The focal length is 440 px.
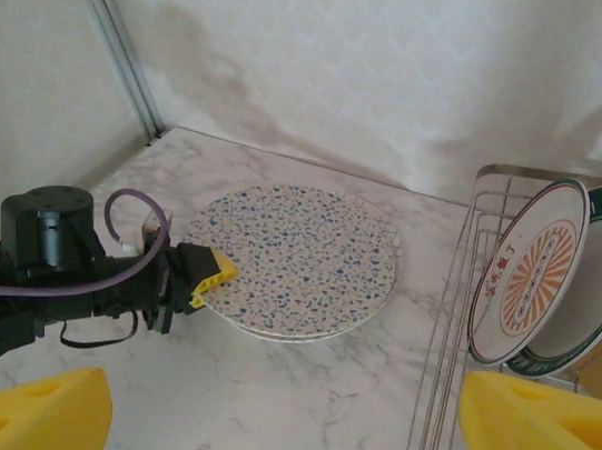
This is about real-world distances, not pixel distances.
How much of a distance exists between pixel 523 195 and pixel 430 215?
0.125 metres

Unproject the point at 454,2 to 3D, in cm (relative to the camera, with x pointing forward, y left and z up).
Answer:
(43.9, -15.2, 22.1)

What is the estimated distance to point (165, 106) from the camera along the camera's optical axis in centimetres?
84.7

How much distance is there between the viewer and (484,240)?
1.826ft

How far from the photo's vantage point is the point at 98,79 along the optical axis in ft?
2.555

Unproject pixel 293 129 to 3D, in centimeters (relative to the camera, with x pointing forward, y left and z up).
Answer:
(68.9, 1.3, 15.0)

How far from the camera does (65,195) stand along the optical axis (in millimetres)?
376

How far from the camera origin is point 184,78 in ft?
2.477

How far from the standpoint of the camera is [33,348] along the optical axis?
527mm

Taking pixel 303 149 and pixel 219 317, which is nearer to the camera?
pixel 219 317

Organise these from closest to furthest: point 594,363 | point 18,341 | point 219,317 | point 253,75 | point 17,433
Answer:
point 17,433 → point 18,341 → point 594,363 → point 219,317 → point 253,75

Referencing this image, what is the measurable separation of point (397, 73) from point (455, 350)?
0.321 meters

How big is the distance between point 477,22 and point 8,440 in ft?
1.623

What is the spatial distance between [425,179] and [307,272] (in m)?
0.229

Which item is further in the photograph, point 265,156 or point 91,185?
point 91,185

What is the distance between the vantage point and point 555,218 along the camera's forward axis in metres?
0.398

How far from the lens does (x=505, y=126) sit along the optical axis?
0.498 metres

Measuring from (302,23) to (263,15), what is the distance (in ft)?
0.202

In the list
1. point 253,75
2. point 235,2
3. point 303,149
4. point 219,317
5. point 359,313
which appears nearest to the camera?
point 359,313

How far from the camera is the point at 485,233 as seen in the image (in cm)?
56.4

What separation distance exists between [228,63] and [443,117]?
0.338 m

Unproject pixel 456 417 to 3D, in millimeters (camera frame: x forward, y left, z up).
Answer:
(414, -145, -180)
